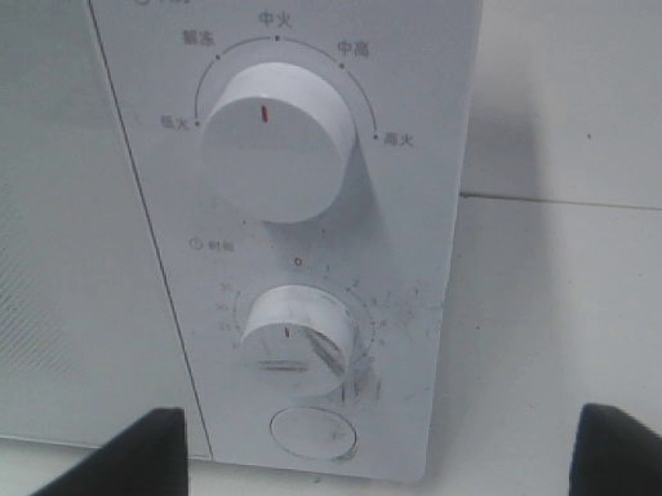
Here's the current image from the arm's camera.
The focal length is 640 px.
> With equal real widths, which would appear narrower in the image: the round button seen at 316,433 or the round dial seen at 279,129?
The round button
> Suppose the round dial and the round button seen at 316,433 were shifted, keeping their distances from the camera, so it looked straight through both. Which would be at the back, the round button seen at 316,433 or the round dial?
The round button
